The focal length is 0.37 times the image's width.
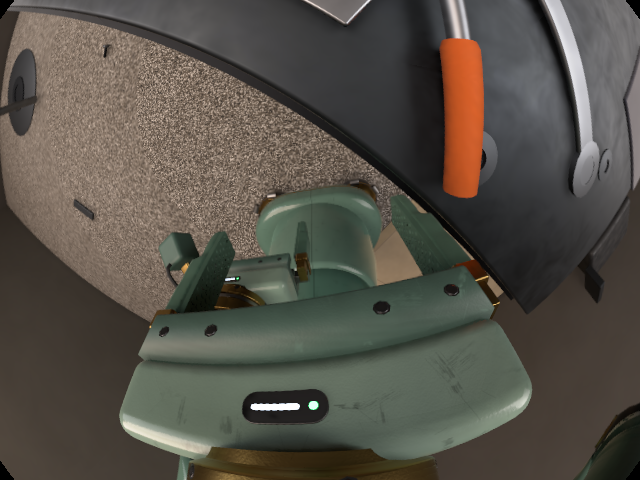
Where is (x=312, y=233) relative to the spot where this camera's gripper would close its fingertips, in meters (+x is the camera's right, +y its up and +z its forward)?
(-0.012, 0.008, 0.473)

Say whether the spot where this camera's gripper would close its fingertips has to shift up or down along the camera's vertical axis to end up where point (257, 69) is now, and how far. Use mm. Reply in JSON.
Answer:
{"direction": "up", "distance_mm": 94}

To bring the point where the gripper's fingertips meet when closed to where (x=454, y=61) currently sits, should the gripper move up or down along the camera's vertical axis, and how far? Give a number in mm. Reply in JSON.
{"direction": "up", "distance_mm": 89}

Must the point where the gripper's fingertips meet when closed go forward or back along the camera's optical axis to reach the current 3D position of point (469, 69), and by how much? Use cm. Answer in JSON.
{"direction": "back", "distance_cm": 6.7}

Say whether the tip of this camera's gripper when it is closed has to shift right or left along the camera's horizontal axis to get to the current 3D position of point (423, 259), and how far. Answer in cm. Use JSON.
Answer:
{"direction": "right", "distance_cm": 5.6}

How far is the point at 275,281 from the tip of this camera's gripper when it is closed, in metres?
0.076

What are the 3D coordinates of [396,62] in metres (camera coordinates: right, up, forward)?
(0.047, 0.109, 0.110)

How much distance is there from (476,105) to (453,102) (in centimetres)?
1.4

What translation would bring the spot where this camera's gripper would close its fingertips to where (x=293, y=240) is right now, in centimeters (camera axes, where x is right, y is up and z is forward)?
(-6.4, -1.1, 47.8)

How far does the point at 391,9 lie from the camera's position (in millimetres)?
88

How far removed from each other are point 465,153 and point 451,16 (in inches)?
3.36

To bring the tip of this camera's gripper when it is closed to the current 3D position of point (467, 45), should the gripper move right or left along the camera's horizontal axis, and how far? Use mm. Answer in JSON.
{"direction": "right", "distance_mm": 87}

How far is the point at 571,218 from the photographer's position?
17.1cm

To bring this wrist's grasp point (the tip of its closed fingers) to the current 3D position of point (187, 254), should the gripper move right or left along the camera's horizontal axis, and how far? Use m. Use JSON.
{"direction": "left", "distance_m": 0.092}

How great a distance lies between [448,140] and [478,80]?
0.044 m

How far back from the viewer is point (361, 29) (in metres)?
0.098

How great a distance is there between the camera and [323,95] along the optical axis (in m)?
0.124

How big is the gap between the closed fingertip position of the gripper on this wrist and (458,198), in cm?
12.2

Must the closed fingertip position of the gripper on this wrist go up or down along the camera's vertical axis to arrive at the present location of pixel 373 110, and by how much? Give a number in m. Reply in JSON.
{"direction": "up", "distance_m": 0.072}

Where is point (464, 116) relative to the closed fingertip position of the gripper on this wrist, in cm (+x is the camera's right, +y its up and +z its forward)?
(9.0, 6.1, -4.9)
